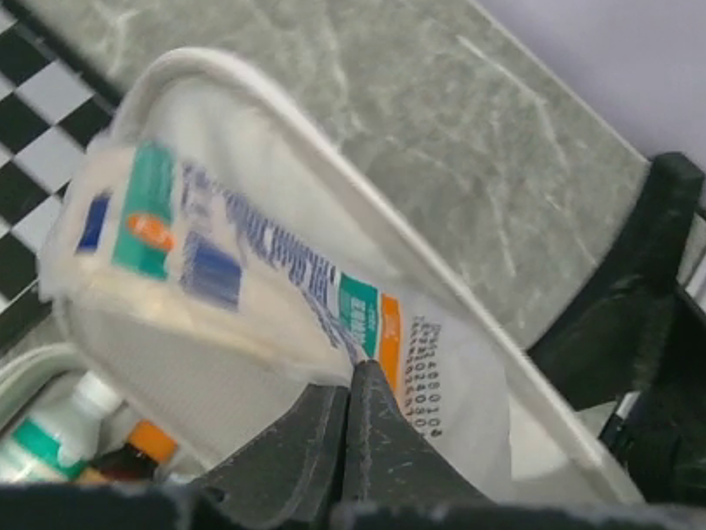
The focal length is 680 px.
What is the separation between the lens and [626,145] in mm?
657

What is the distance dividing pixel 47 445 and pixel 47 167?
0.189 metres

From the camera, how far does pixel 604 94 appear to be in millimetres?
670

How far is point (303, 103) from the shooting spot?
562mm

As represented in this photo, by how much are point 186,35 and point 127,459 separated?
32.8cm

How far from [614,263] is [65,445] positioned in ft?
1.067

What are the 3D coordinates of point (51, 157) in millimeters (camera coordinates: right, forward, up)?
(-205, 474, 73)

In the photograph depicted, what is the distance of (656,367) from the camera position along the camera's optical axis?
26.0 centimetres

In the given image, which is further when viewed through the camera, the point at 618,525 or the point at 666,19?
the point at 666,19

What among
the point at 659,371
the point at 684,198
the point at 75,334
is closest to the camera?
the point at 684,198

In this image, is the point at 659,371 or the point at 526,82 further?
the point at 526,82

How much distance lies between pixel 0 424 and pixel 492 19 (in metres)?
0.527

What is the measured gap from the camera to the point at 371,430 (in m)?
0.099

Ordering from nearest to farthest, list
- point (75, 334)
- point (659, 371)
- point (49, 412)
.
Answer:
point (659, 371) → point (75, 334) → point (49, 412)

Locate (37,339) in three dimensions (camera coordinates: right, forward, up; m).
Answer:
(-0.209, 0.458, -0.050)

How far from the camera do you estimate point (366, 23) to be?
60.0 centimetres

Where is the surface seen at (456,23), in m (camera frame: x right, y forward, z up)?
(0.095, 0.628, 0.221)

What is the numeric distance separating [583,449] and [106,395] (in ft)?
0.998

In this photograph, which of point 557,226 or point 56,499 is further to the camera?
point 557,226

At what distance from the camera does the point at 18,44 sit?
0.488 metres

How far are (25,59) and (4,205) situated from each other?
10.8 centimetres

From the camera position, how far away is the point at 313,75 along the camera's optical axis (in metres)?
0.571

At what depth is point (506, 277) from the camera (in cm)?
57.1
